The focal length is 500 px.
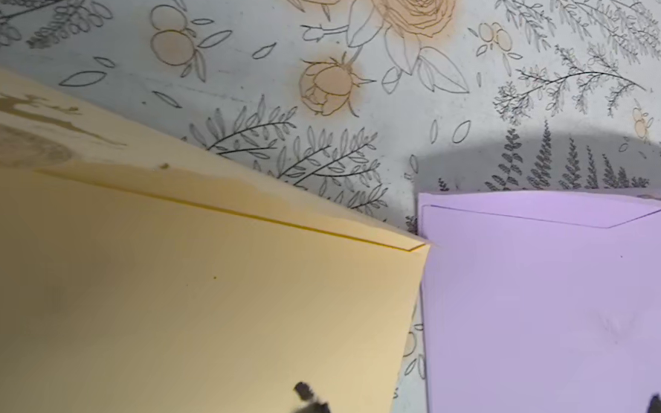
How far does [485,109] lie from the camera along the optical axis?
0.199 metres

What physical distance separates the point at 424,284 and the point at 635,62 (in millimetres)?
186

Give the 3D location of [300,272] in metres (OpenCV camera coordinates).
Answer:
(-0.006, 0.018, 0.162)

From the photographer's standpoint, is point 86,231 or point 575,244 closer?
point 86,231

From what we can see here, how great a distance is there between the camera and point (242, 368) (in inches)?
6.07

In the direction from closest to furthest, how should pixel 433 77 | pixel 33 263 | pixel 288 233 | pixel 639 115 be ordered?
pixel 33 263, pixel 288 233, pixel 433 77, pixel 639 115

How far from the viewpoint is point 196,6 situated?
0.157 m

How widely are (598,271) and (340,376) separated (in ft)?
0.433

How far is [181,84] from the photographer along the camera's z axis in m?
0.154

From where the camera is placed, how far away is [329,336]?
0.539 feet

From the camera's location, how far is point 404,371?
0.174 m

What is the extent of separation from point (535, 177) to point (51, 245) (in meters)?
0.164

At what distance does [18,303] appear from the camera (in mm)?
139

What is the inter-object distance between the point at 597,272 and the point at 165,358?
176 mm

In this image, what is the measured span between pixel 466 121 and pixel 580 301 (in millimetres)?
93

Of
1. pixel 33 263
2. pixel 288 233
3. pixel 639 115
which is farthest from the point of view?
pixel 639 115

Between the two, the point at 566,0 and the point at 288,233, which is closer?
the point at 288,233

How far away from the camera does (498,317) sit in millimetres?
191

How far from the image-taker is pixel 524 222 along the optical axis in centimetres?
20.1

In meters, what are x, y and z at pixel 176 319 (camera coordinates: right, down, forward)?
(-0.035, 0.026, 0.149)

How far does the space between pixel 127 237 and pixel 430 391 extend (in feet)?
0.336

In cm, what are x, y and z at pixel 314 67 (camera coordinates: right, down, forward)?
(-0.4, -4.3, 17.0)

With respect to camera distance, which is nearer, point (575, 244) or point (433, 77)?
point (433, 77)
